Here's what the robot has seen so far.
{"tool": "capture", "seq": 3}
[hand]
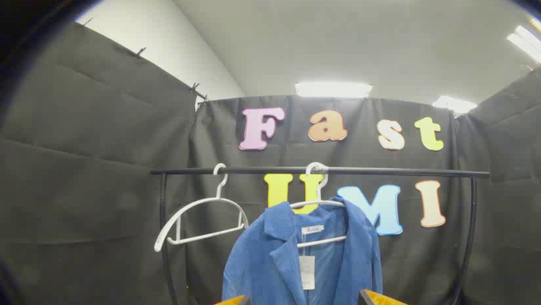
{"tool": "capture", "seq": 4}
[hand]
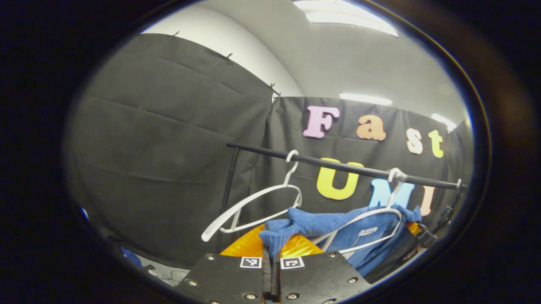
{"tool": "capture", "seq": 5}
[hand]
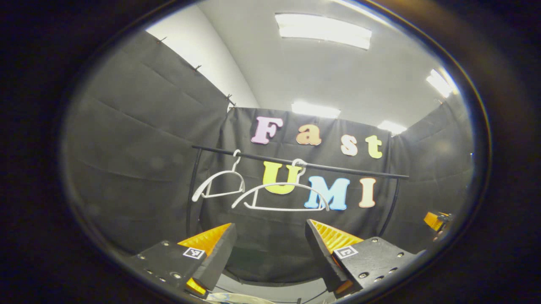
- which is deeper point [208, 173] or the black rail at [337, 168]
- Point [208, 173].
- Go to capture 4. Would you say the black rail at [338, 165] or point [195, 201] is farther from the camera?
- Point [195, 201].
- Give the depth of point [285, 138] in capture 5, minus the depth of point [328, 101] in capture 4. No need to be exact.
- 23 cm.
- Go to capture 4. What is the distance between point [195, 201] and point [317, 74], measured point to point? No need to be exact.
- 299 cm.
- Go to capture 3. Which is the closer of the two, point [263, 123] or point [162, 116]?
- Point [162, 116].
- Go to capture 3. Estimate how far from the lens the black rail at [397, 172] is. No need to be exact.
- 42 cm.
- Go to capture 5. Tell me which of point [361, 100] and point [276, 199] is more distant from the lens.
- Point [361, 100].
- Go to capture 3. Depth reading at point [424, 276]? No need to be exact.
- 74 cm.
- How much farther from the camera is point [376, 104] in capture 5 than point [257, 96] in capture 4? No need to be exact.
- 99 cm.
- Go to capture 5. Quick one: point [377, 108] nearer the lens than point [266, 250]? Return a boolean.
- False
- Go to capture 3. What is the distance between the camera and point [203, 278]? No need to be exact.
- 93 cm.
